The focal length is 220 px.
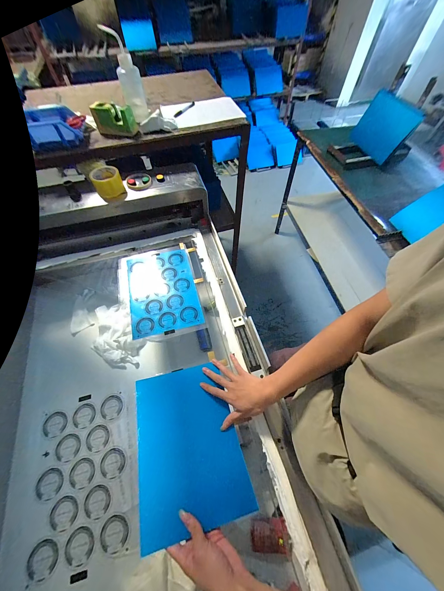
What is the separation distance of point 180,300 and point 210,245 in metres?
0.25

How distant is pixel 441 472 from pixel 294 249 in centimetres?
195.0

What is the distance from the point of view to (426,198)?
901 mm

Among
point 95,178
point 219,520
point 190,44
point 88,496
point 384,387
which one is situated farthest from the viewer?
point 190,44

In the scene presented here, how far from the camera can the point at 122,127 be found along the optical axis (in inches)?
28.39

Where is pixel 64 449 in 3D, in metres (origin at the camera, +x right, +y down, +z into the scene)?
(-0.356, 0.348, 0.502)

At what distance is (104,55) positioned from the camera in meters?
1.67

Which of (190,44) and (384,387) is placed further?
(190,44)

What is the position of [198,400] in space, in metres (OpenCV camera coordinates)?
(-0.059, 0.257, 0.545)

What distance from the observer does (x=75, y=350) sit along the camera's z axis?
2.607 feet

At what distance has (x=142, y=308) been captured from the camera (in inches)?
26.72

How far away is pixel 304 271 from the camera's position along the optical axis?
186.4 centimetres

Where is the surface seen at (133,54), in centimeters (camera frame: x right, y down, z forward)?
(-69.1, -188.3, 173.7)

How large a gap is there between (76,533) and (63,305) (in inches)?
28.06

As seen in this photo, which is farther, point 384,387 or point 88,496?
point 88,496

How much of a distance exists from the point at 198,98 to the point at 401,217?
973mm

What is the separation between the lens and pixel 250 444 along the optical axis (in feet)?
2.08

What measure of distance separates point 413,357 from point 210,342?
59.7cm

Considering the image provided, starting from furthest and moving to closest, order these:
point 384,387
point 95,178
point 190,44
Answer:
1. point 190,44
2. point 95,178
3. point 384,387

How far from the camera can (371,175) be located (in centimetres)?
119.1

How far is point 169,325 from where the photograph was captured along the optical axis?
64.7 centimetres

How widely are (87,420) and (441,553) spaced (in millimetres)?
617

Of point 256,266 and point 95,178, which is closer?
point 95,178
